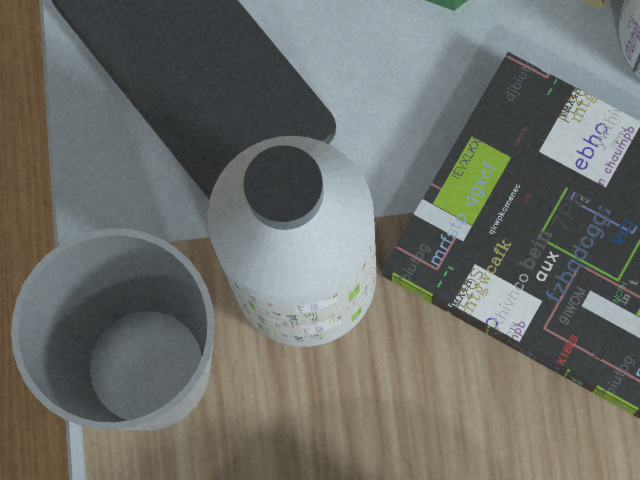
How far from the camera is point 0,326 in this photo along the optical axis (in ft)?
5.711

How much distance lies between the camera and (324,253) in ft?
2.351

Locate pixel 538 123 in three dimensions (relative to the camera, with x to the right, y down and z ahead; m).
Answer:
(0.102, -0.054, 0.847)

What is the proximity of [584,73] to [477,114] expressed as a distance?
6.1 centimetres

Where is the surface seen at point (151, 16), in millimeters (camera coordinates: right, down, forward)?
(-81, -108, 877)

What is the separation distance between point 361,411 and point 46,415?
0.928 m

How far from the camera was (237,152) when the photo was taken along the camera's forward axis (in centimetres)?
86.0

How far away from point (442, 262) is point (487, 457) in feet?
0.300

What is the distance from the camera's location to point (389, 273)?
83.6 centimetres

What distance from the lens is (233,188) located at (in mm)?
722

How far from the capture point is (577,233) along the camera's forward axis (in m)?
0.835

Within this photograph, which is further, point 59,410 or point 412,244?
point 412,244

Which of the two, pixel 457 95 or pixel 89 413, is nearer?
pixel 89 413

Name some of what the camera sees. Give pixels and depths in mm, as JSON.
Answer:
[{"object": "cup", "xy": [115, 331], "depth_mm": 847}]

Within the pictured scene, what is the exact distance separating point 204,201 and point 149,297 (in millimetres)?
61

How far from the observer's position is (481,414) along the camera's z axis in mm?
836

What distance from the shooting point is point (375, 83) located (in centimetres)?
87.4

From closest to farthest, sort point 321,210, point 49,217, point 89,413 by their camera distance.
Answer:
point 321,210, point 89,413, point 49,217
